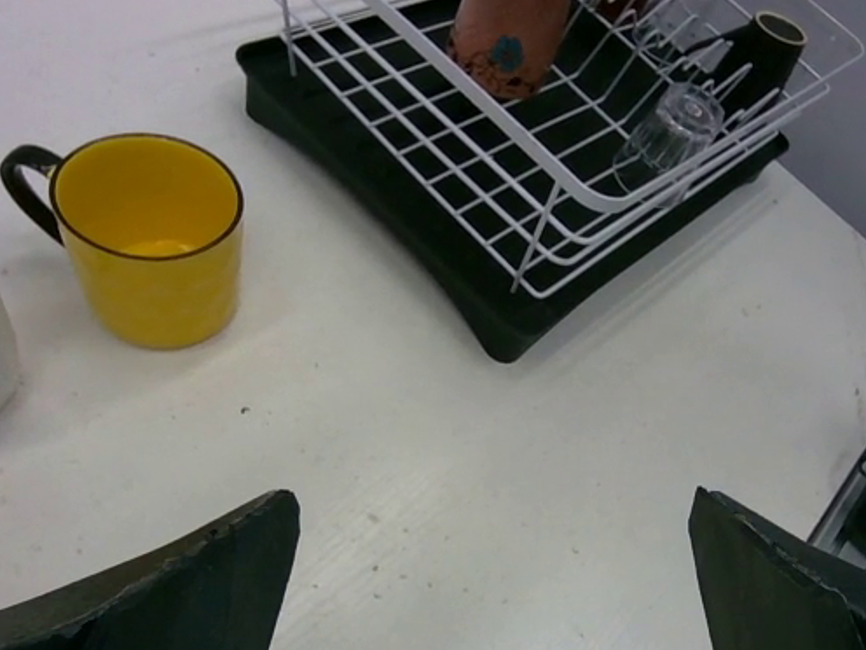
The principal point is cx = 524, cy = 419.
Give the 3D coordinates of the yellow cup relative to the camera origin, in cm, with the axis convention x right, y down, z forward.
(-22.2, -12.0, 39.3)

